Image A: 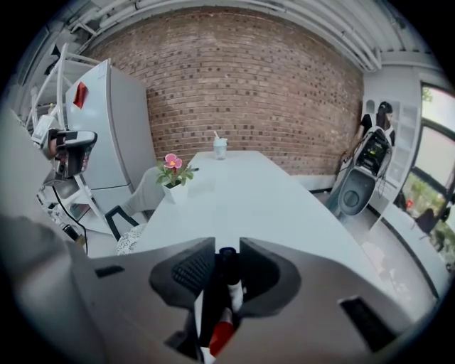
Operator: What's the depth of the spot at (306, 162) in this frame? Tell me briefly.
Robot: About 135.4 centimetres from the camera.
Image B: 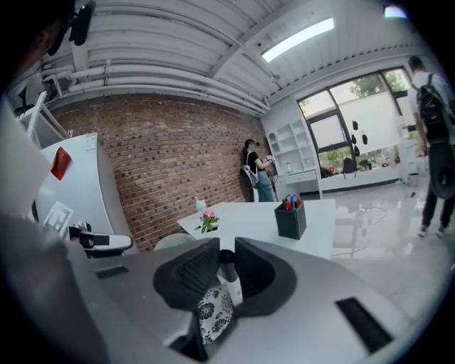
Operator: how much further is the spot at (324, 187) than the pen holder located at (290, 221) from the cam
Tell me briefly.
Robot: by 176.4 centimetres
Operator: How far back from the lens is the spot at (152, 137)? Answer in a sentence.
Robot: I'd say 108.7 centimetres.
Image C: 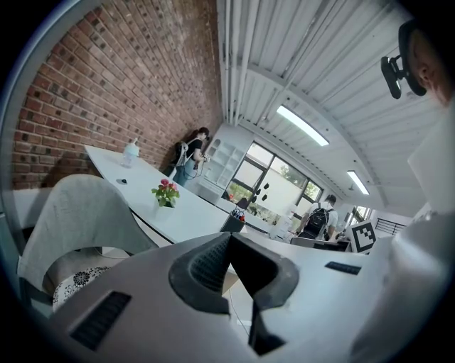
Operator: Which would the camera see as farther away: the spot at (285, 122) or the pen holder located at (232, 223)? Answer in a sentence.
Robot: It would be the spot at (285, 122).
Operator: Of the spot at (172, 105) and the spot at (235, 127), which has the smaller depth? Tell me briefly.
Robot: Looks like the spot at (172, 105).
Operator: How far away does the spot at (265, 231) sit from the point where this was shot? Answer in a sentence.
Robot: It's roughly 332.6 centimetres from the lens.
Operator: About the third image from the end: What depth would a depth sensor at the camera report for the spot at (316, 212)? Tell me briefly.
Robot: Approximately 30.9 centimetres.
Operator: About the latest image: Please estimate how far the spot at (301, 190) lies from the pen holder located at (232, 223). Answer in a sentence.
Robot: It comes to 416.2 centimetres.
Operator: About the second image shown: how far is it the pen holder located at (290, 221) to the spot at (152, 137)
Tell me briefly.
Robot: approx 153.6 centimetres
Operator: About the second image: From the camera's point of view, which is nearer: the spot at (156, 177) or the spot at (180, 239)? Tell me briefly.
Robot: Closer: the spot at (180, 239)
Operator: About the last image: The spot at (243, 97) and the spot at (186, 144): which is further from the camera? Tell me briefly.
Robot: the spot at (243, 97)
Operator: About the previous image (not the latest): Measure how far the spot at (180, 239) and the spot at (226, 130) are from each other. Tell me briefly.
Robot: approx 192.5 centimetres
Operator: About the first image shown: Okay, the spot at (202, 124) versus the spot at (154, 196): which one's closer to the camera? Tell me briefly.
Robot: Should be the spot at (154, 196).
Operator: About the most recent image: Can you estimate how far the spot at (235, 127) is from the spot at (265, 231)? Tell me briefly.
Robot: Roughly 361.2 centimetres in a straight line.
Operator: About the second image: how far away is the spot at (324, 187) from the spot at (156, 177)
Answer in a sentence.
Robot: It comes to 334.5 centimetres.
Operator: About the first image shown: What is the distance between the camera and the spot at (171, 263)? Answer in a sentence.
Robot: The camera is 5.6 centimetres from the spot at (171, 263).
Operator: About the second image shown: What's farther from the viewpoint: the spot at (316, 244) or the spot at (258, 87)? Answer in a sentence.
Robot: The spot at (258, 87) sits farther back.
